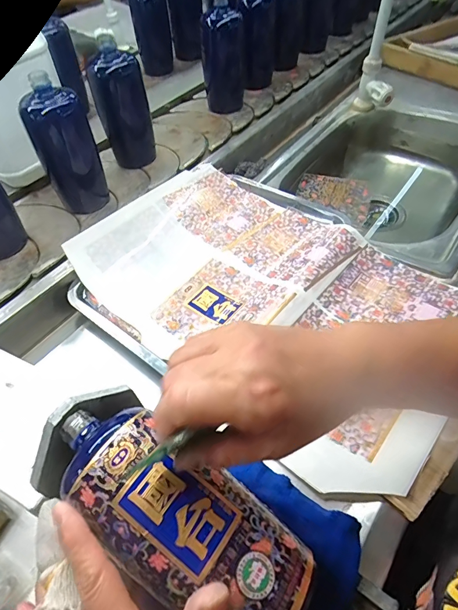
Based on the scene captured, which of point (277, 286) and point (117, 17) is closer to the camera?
point (277, 286)

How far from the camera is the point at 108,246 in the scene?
53.9 cm

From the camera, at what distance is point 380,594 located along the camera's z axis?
0.877ft

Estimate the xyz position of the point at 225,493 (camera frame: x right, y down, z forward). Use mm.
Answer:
(-2, 120, 243)

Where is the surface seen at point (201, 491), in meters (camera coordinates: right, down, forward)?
(-0.017, 0.115, 0.234)

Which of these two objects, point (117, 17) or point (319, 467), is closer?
point (319, 467)

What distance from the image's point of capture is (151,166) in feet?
2.24

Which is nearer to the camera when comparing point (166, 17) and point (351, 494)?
point (351, 494)

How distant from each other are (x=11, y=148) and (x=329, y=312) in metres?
0.54

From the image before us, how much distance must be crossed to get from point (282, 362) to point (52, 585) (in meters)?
0.18

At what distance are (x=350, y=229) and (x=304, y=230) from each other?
0.07 m

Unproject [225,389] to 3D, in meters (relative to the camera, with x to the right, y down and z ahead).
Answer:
(-0.002, 0.041, 0.183)

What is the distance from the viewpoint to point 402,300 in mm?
466

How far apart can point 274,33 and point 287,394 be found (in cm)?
94.3

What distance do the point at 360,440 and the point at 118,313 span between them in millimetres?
319

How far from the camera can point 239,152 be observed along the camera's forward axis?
0.69 metres

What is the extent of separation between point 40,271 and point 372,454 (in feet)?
1.52

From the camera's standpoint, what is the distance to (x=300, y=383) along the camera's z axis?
0.644 feet

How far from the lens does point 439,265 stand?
499 millimetres

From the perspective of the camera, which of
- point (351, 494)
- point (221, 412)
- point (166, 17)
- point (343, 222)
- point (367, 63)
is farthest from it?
point (166, 17)

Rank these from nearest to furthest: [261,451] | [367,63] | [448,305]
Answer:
1. [261,451]
2. [448,305]
3. [367,63]

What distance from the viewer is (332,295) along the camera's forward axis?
47.7 cm

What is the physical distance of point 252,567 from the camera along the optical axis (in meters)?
0.22
